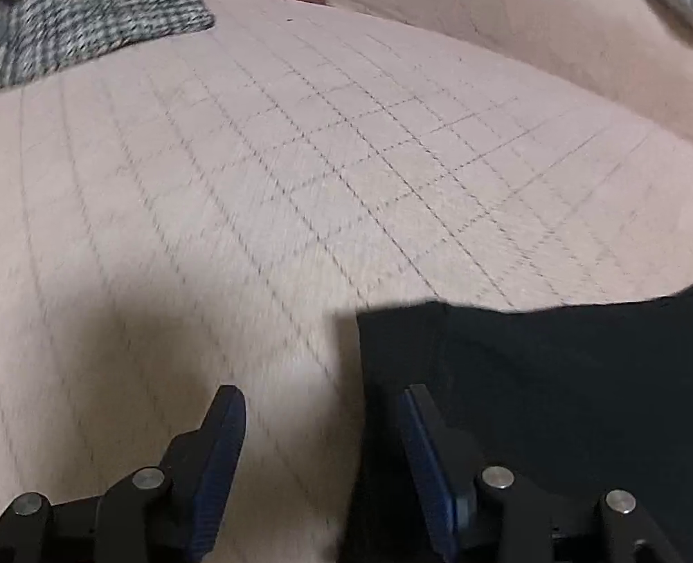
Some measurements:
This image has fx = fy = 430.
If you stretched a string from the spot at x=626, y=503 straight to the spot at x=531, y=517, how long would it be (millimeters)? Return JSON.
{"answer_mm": 23}
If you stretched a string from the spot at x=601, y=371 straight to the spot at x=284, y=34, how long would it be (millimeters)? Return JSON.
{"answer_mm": 364}
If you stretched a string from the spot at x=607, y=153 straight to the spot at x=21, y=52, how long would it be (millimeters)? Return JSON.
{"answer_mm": 541}
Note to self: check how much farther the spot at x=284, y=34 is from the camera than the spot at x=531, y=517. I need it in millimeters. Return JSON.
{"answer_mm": 277}
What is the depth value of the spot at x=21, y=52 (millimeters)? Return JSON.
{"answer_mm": 254}
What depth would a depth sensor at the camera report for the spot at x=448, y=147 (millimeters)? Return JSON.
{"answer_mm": 280}
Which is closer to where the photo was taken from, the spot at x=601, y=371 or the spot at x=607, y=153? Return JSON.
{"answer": "spot at x=601, y=371"}
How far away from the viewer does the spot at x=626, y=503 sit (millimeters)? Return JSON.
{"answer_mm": 63}
